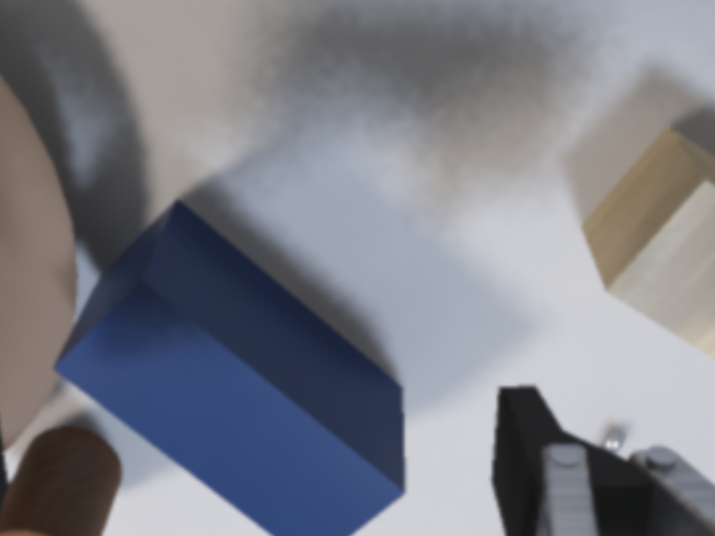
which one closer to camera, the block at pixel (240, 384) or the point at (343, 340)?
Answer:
The nearer one is the block at pixel (240, 384).
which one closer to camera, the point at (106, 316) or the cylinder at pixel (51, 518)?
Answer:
The nearer one is the point at (106, 316).
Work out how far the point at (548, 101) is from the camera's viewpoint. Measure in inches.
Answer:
About 8.7in from the camera.
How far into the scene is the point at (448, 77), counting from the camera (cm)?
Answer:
Its depth is about 22.0cm.
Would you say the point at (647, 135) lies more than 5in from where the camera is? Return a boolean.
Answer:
true
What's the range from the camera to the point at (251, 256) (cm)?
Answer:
Looks like 24.2cm.
